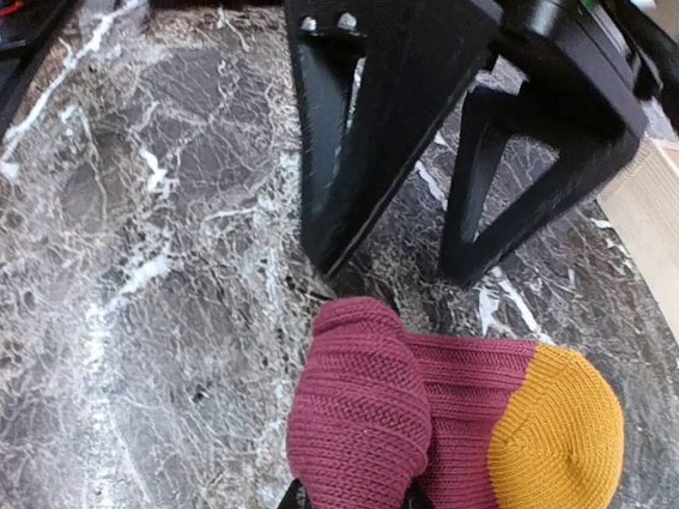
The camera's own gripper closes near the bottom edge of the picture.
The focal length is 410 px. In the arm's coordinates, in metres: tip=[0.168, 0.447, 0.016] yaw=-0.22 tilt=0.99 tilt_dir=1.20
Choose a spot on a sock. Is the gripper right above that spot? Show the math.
Sock: pixel (359, 419)
Spot straight below the gripper: (356, 496)
Error right in the picture ≈ -0.004 m
Error up in the picture ≈ 0.015 m
Picture right, in the arm's axes = (cos(yaw), sin(yaw)) = (cos(-0.22), sin(-0.22)) = (0.976, -0.218)
Picture up, in the arm's axes = (-sin(yaw), cos(yaw)) = (0.218, 0.976)
Move = error right × picture right + error up × picture up = -0.004 × (0.976, -0.218) + 0.015 × (0.218, 0.976) = (-0.001, 0.016) m
New position = tip + move = (0.168, 0.447) + (-0.001, 0.016) = (0.167, 0.463) m
Length of the move = √((-0.001)² + 0.016²) = 0.016 m
Lined up (within 0.02 m)? 0.016 < 0.02, so yes
